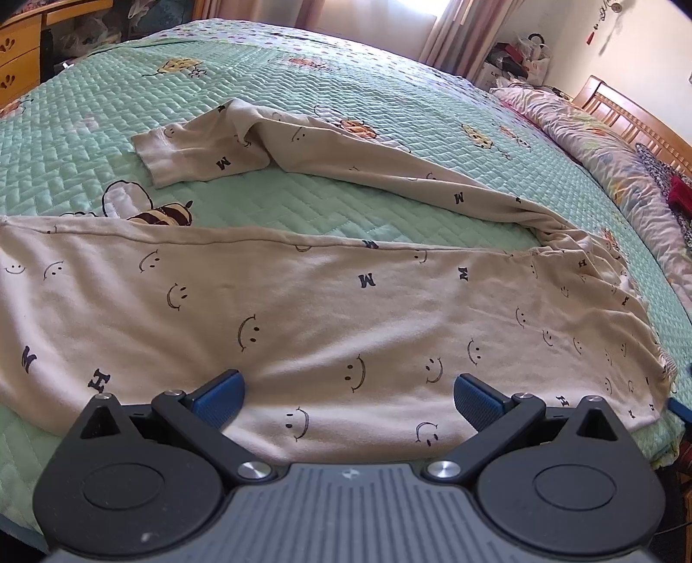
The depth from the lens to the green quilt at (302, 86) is 0.441 metres.
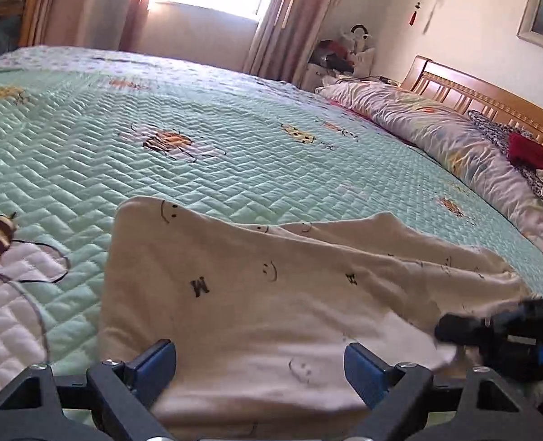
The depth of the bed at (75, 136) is 0.352 metres.
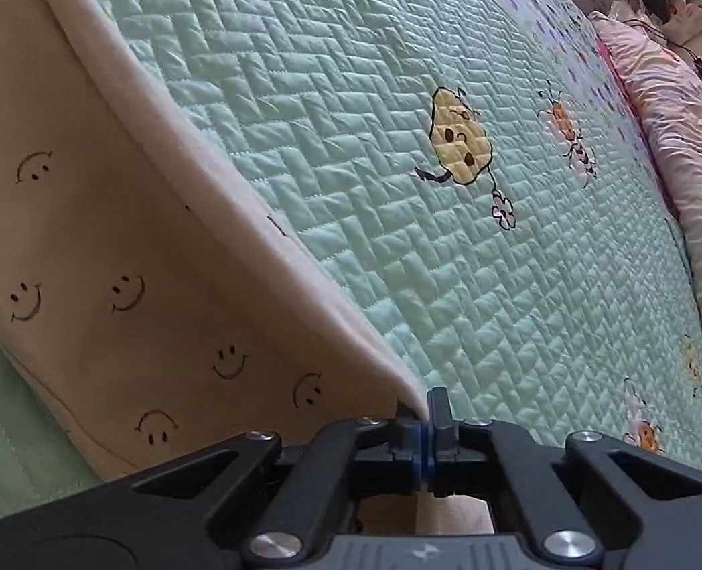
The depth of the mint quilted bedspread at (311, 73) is 0.277 metres.
